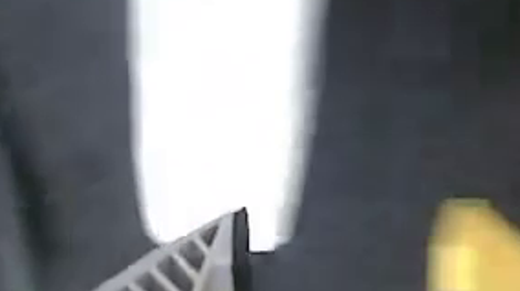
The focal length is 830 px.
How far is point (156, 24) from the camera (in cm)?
13.6
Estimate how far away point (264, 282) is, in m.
0.161
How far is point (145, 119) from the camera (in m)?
0.146
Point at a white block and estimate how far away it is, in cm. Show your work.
Position in the image: (227, 53)
Opposite edges: (131, 67), (315, 84)
Size in the image = sqrt((315 - 131)**2 + (84 - 67)**2) = 185 px
Real size ~ 3.2 cm
Distance = focal length * real size / size in the image = 830 * 3.2 / 185 = 14.4 cm
